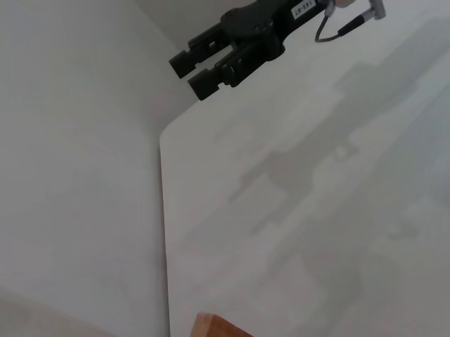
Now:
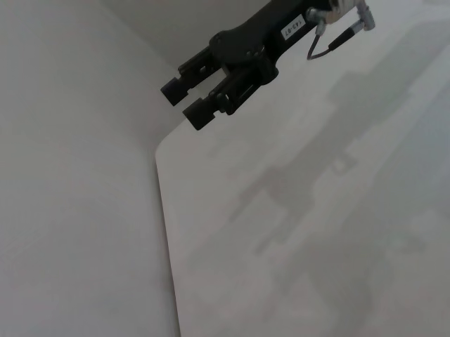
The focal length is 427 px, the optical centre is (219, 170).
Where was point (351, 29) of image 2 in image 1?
[362, 16]
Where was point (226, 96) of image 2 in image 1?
[231, 69]
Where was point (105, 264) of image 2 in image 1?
[104, 236]
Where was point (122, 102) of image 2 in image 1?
[131, 84]
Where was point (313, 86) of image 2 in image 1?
[320, 76]
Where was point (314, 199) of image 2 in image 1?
[313, 185]
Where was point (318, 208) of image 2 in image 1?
[316, 194]
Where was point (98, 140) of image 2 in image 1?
[105, 117]
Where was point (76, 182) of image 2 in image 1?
[80, 155]
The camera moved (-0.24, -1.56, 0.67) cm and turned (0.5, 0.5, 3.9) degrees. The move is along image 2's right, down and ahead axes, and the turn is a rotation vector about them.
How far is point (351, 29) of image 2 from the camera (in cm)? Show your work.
Same point in image 1: (362, 16)
Lens distortion: small
With the camera's turn undone = (362, 16) rotated by (-0.5, -0.5, -3.9) degrees = (347, 11)
Parallax in y = 11 - 29 = -18 px
Pixels from centre = 11 - 170 = -159 px
Depth = (focal length * move down - pixels from centre * move ahead) / parallax = (427 * (-1.56) - (-159) * 0.67) / (-18) = (-666.12 - (-106.53)) / (-18) = -559.59 / (-18) = 31.1 cm
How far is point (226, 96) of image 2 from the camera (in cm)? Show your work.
Same point in image 1: (231, 69)
Lens distortion: small
With the camera's turn undone = (231, 69) rotated by (-0.5, -0.5, -3.9) degrees = (220, 72)
Parallax in y = 72 - 96 = -24 px
Pixels from centre = 72 - 170 = -98 px
Depth = (focal length * move down - pixels from centre * move ahead) / parallax = (427 * (-1.56) - (-98) * 0.67) / (-24) = (-666.12 - (-65.66)) / (-24) = -600.46 / (-24) = 25.0 cm
